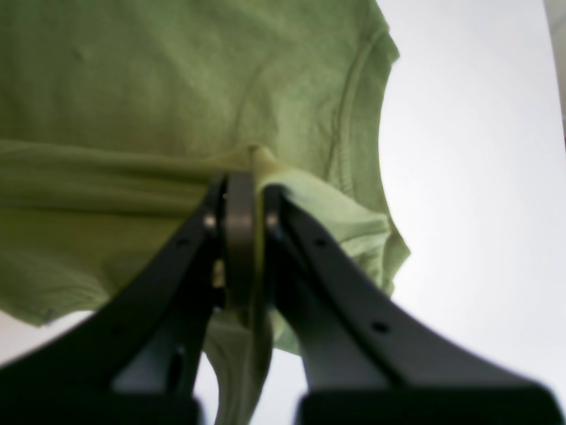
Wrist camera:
distance from the surface at (371, 173) to the surface at (552, 334)? Answer in a sentence.

I get 14.4 cm.

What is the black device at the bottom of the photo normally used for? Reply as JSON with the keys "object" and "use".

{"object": "gripper", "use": "grasping and holding things"}

Where along the depth axis is the point seen at (109, 89), counting from the camera? Answer in a sentence.

It's about 21.5 cm away.

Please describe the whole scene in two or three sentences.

A green piece of fabric lies rumpled and partly folded on a plain white surface. A black gripper reaches in from the bottom of the view, and part of the fabric is bunched up around its tips.

Could you tell me how far apart the point seen at (109, 89) and the surface at (458, 228) really are? Tell me briefly.

Looks like 25.3 cm.

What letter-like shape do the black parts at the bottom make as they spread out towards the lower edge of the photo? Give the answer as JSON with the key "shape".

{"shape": "upside-down V"}

What depth does the camera see the surface at (298, 224) at? Tell me briefly.

Roughly 9.2 cm.

